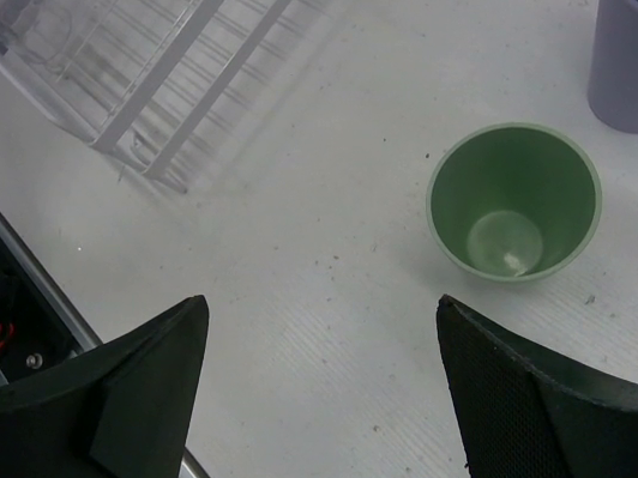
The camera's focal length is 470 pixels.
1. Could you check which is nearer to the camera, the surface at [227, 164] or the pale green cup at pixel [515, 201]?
the pale green cup at pixel [515, 201]
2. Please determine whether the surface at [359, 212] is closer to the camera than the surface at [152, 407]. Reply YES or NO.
NO
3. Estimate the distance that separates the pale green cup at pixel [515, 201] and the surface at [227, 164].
about 0.233 meters
